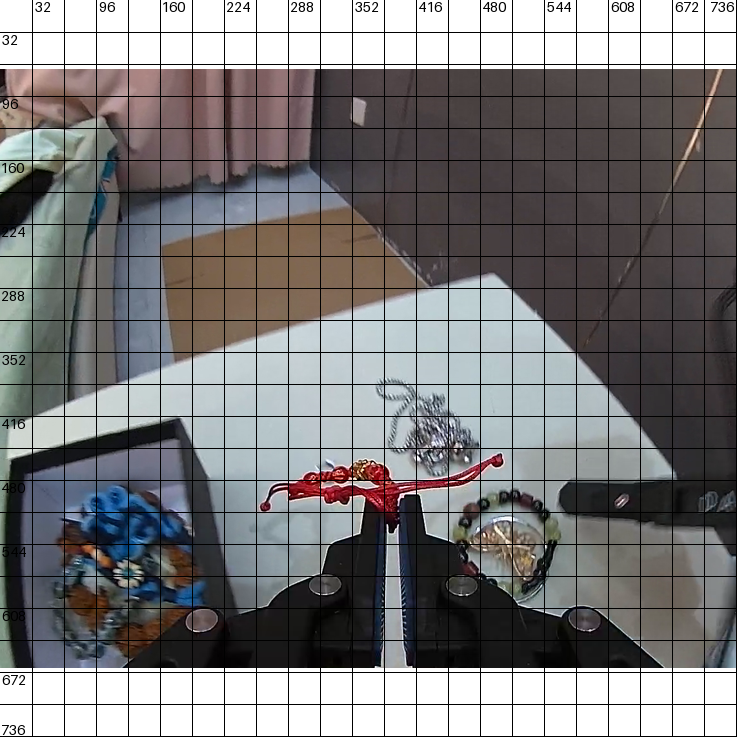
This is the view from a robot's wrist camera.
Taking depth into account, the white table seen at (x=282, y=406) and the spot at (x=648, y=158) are 615 millimetres apart.
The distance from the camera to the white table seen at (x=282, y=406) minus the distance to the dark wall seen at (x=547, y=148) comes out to -351 millimetres.
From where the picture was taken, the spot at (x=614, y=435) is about 246 millimetres away.
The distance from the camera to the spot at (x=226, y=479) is 207 millimetres.
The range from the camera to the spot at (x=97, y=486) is 169 millimetres.
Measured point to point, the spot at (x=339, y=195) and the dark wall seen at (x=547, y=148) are 974 millimetres apart.
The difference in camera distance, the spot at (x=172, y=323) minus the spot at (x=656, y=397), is 372 millimetres.
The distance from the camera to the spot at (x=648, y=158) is 429 millimetres.
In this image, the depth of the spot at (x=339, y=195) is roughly 1429 millimetres.
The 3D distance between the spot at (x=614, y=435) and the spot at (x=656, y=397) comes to 420 millimetres.
